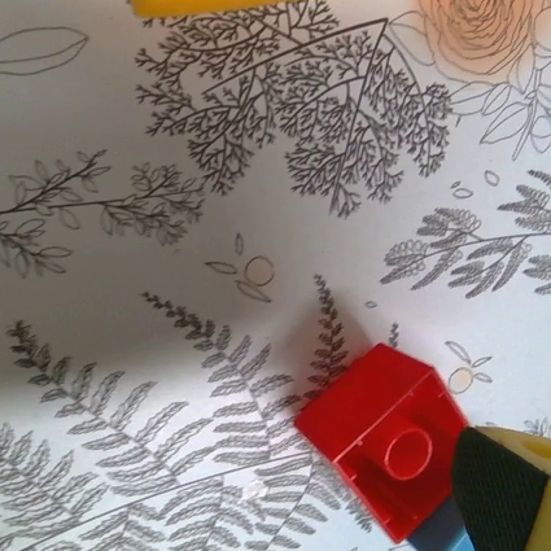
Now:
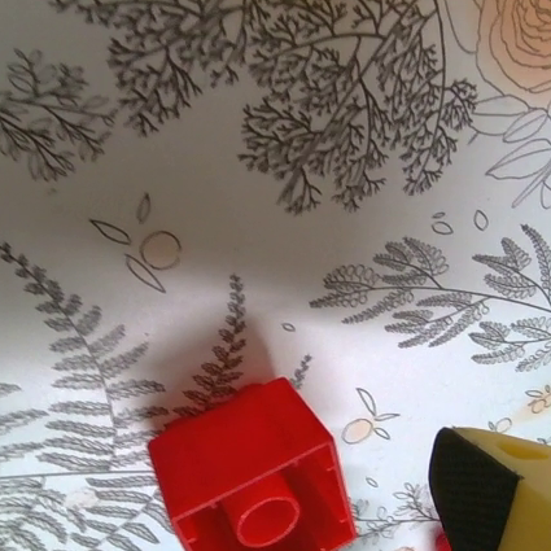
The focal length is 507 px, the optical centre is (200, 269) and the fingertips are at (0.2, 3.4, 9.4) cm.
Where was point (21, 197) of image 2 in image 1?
[157, 260]
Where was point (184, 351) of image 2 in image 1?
[298, 344]
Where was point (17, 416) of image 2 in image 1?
[192, 427]
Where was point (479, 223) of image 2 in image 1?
[491, 181]
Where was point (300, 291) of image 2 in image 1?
[369, 273]
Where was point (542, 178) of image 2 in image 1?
[528, 131]
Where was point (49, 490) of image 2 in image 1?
[229, 487]
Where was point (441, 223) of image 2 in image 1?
[460, 190]
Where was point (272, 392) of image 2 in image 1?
[375, 354]
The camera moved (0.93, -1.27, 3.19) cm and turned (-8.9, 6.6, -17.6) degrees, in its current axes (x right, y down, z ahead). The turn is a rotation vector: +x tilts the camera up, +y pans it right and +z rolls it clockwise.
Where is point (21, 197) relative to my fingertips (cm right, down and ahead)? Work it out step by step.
In image 1: (157, 260)
Lens distortion: small
Without the rotation = (157, 260) rotated by (8.9, -6.6, 17.6) degrees = (114, 158)
Disparity in x = 114 − 21 = 93 px
Pixels from centre = 114 − 200 = -86 px
Depth = (focal length × move right − pixels from centre × move ahead) / disparity = (507 × 0.93 − (-86) × 3.19) / 93 = (471.51 − (-274.34)) / 93 = 745.85 / 93 = 8.0 cm
Right of the camera = (x − centre x) × depth / focal length = (21 − 200) × 8.0 / 507 = -2.8 cm
Down from the camera = (y − centre y) × depth / focal length = (197 − 269) × 8.0 / 507 = -1.1 cm
From the fingertips = (right, down, depth) − fingertips = (-2.8, -1.1, 8.0) − (0.2, 3.4, 9.4) = (-3.0, -4.5, -1.4) cm
Would closing now pinch that exact spot? no
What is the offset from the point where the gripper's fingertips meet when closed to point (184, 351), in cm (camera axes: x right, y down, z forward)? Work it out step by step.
In image 1: (298, 344)
Lens distortion: small
Without the rotation = (298, 344) rotated by (8.9, -6.6, 17.6) degrees = (224, 282)
Disparity in y = 282 − 351 = -69 px
Pixels from centre = 282 − 269 = 13 px
Depth = (focal length × move down − pixels from centre × move ahead) / disparity = (507 × (-1.27) − 13 × 3.19) / (-69) = (-643.89 − 41.47) / (-69) = -685.36 / (-69) = 9.9 cm
Right of the camera = (x − centre x) × depth / focal length = (184 − 200) × 9.9 / 507 = -0.3 cm
Down from the camera = (y − centre y) × depth / focal length = (351 − 269) × 9.9 / 507 = 1.6 cm
From the fingertips = (right, down, depth) − fingertips = (-0.3, 1.6, 9.9) − (0.2, 3.4, 9.4) = (-0.5, -1.8, 0.5) cm
Would closing now pinch that exact spot? maybe
